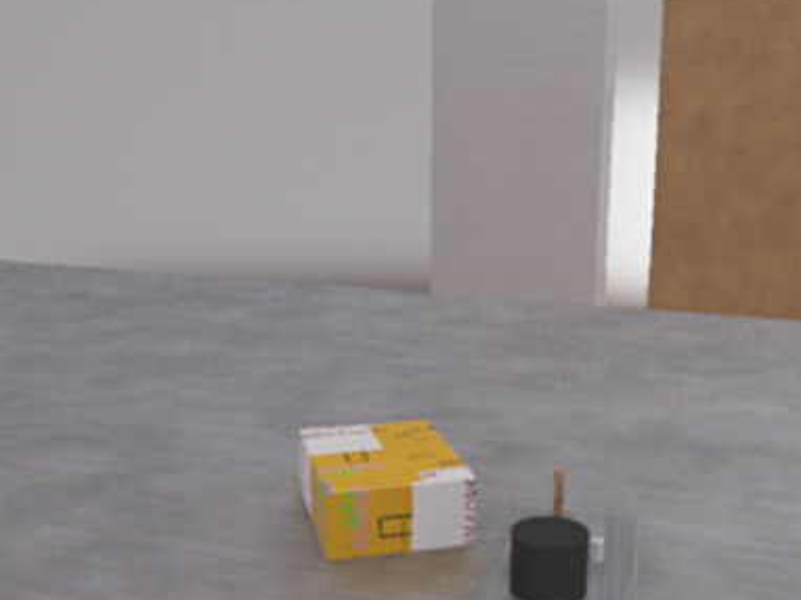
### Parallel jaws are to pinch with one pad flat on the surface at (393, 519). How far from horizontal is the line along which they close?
around 0 deg

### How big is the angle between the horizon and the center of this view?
around 11 deg

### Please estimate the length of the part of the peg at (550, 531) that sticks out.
around 1.0 in

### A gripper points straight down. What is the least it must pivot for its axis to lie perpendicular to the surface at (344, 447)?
around 0 deg

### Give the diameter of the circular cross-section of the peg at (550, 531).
around 1.3 in

